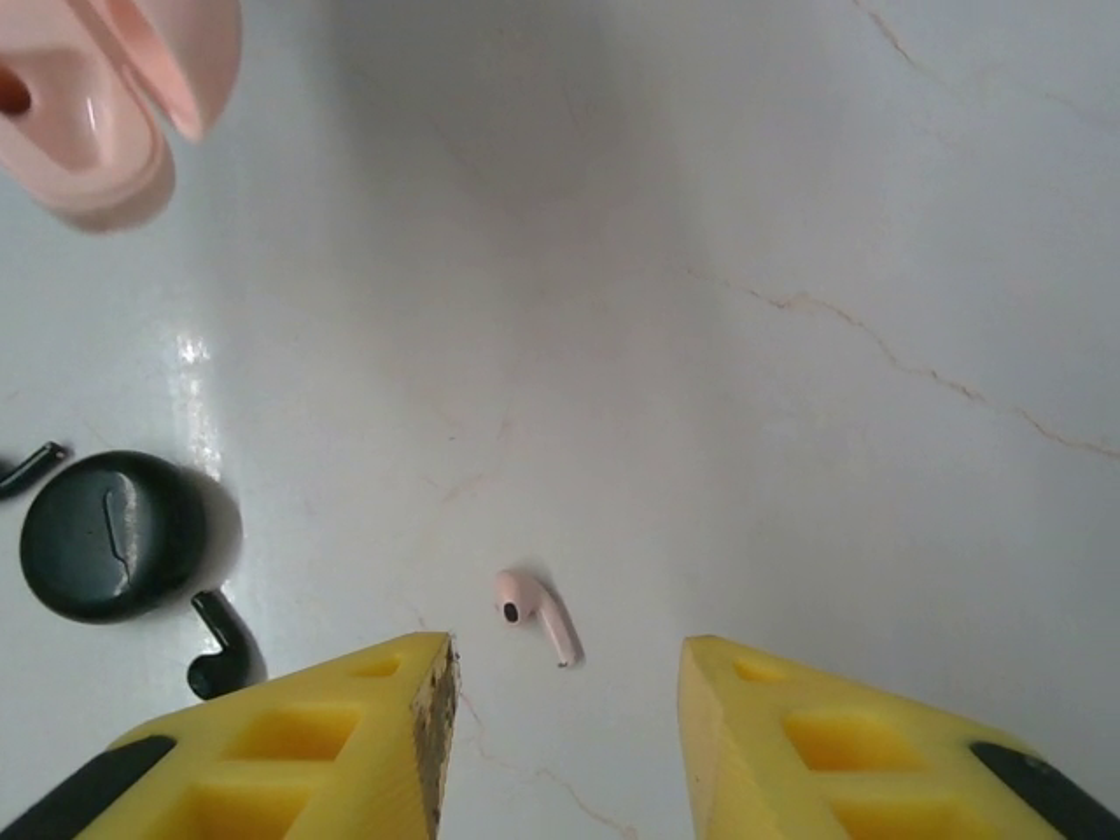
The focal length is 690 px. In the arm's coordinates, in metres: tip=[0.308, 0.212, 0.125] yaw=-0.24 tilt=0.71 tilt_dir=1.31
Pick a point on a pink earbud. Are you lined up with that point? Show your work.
Pink earbud: at (527, 594)
Where the gripper would land if it went straight down: (559, 629)
Error right in the image ≈ -0.009 m
Error up in the image ≈ 0.010 m
Image right, in the arm's axes = (cos(yaw), sin(yaw)) = (cos(-0.24), sin(-0.24)) = (0.971, -0.238)
Image up, in the arm's axes = (-sin(yaw), cos(yaw)) = (0.238, 0.971)
Move = error right × image right + error up × image up = -0.009 × (0.971, -0.238) + 0.010 × (0.238, 0.971) = (-0.006, 0.012) m
New position = tip + move = (0.308, 0.212) + (-0.006, 0.012) = (0.302, 0.224) m
Length of the move = √((-0.006)² + 0.012²) = 0.013 m
Lined up (within 0.02 m)? 0.013 < 0.02, so yes
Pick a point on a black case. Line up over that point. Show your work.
Black case: at (111, 534)
Where the gripper would land if it went straight down: (559, 629)
Error right in the image ≈ -0.125 m
Error up in the image ≈ 0.025 m
Image right, in the arm's axes = (cos(yaw), sin(yaw)) = (cos(-0.24), sin(-0.24)) = (0.971, -0.238)
Image up, in the arm's axes = (-sin(yaw), cos(yaw)) = (0.238, 0.971)
Move = error right × image right + error up × image up = -0.125 × (0.971, -0.238) + 0.025 × (0.238, 0.971) = (-0.115, 0.054) m
New position = tip + move = (0.308, 0.212) + (-0.115, 0.054) = (0.193, 0.266) m
Length of the move = √((-0.115)² + 0.054²) = 0.127 m
Lined up to begin with (within 0.02 m)? 0.127 ≥ 0.02, so no
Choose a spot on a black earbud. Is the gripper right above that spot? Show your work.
Black earbud: at (226, 643)
Where the gripper would land if it went straight down: (559, 629)
Error right in the image ≈ -0.096 m
Error up in the image ≈ -0.004 m
Image right, in the arm's axes = (cos(yaw), sin(yaw)) = (cos(-0.24), sin(-0.24)) = (0.971, -0.238)
Image up, in the arm's axes = (-sin(yaw), cos(yaw)) = (0.238, 0.971)
Move = error right × image right + error up × image up = -0.096 × (0.971, -0.238) + (-0.004) × (0.238, 0.971) = (-0.094, 0.019) m
New position = tip + move = (0.308, 0.212) + (-0.094, 0.019) = (0.214, 0.231) m
Length of the move = √((-0.094)² + 0.019²) = 0.096 m
Lined up (within 0.02 m)? 0.096 ≥ 0.02, so no
